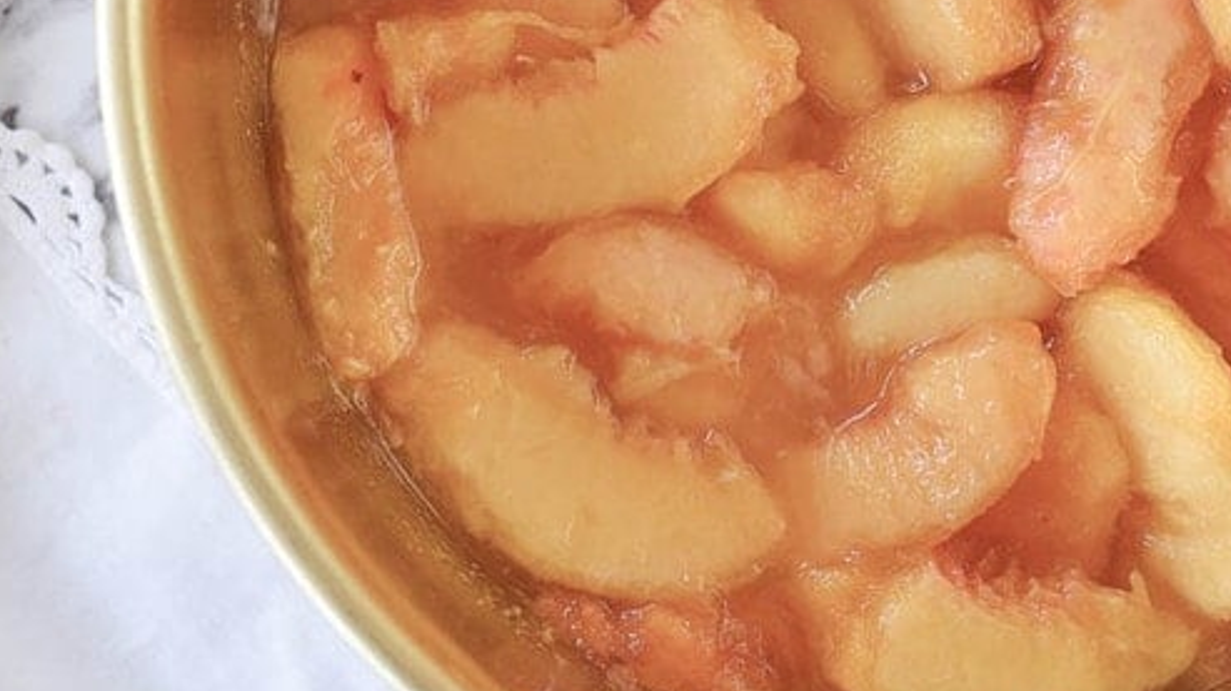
Estimate depth: the peach slice at [573, 472].
A: 2.7 inches
B: 5.5 inches
C: 11.4 inches
D: 23.5 inches
D
Is the gap between the camera and point [233, 589] smaller than 50 inches?
A: Yes
B: No
A
Are the camera and point [1194, 522] separated by more than 50 inches?
A: No
B: Yes
A
From where this photo was taken, how far away is point [568, 654]?
A: 24.3 inches
B: 52.3 inches
A
